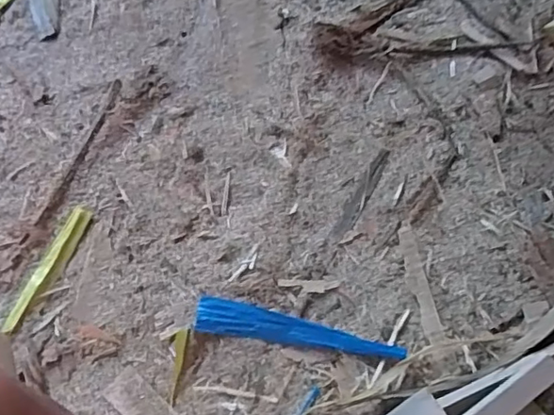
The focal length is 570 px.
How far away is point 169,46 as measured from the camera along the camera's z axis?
1.841ft

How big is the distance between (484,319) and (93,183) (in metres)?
0.371

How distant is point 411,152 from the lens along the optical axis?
537 mm

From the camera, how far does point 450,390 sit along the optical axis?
0.465 metres

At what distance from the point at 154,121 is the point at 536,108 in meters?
0.368

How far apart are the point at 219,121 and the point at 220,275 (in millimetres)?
150

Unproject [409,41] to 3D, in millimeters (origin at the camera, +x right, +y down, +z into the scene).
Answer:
(129, -163, 557)

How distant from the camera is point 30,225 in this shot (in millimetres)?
514

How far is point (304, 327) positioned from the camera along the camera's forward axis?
1.593 ft

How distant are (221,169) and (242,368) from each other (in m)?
0.180

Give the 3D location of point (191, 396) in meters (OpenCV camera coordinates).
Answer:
(-0.072, 0.159, 0.481)

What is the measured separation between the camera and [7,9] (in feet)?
1.863

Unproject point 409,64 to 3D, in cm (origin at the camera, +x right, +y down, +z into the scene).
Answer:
(12.9, -14.0, 55.7)

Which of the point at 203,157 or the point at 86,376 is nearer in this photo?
the point at 86,376

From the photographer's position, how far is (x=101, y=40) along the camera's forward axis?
22.00 inches

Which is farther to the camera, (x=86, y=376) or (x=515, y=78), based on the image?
(x=515, y=78)

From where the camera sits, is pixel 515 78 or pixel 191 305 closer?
pixel 191 305

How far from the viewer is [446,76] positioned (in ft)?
1.815

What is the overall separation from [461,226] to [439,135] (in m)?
0.090

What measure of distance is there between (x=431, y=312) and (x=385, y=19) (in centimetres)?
28.9

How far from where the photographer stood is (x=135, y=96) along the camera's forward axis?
541 mm
